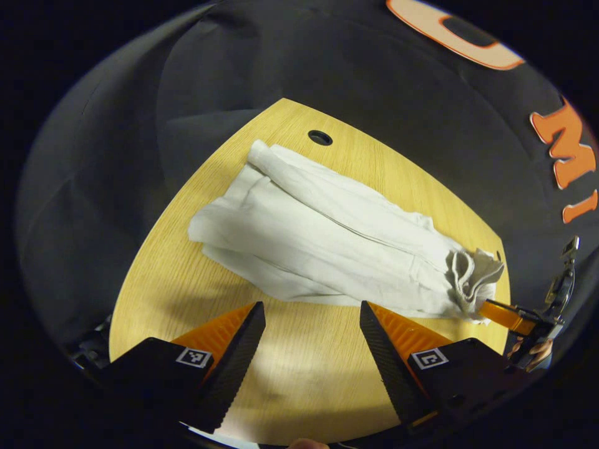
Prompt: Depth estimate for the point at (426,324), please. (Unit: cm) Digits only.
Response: 24.5

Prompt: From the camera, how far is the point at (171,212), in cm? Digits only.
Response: 19.8

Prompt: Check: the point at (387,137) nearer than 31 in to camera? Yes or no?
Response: yes

